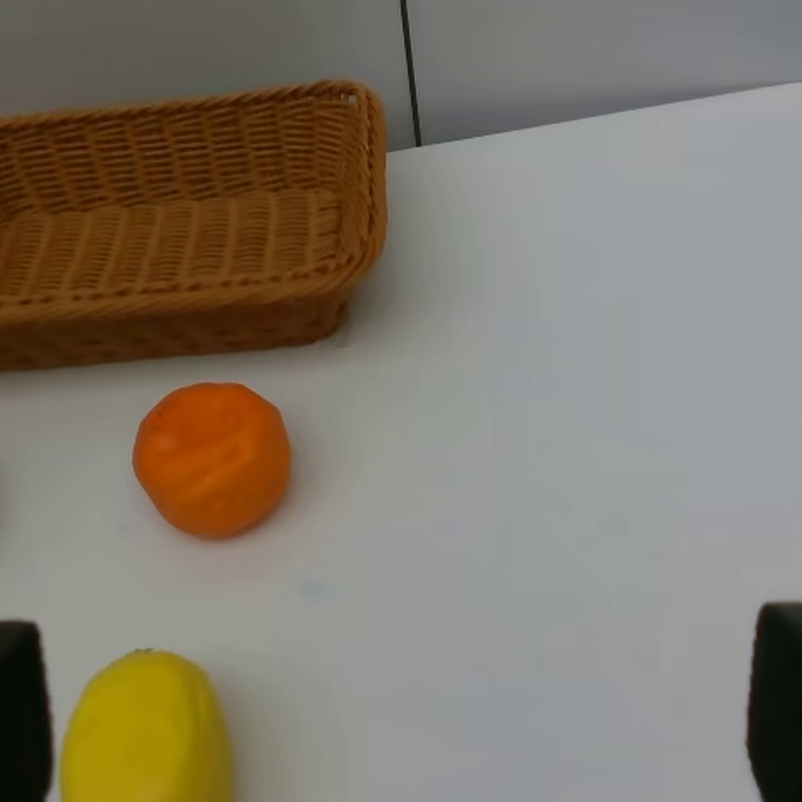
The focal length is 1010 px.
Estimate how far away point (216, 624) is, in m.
0.44
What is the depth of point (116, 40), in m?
0.67
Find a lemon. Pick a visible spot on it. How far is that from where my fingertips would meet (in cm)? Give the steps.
Where the fingertips would meet: pixel (390, 655), depth: about 12.0 cm
Lemon: pixel (146, 732), depth: about 34.9 cm
Forward = object depth - fingertip depth = 34.9 - 12.0 = 22.9 cm
Right of the fingertips: about -7.9 cm
Down from the fingertips: about 8.3 cm
Total distance = sqrt(forward^2 + right^2 + down^2) = sqrt(22.9^2 + (-7.9)^2 + 8.3^2) = 25.6 cm
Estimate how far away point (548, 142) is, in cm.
67.6
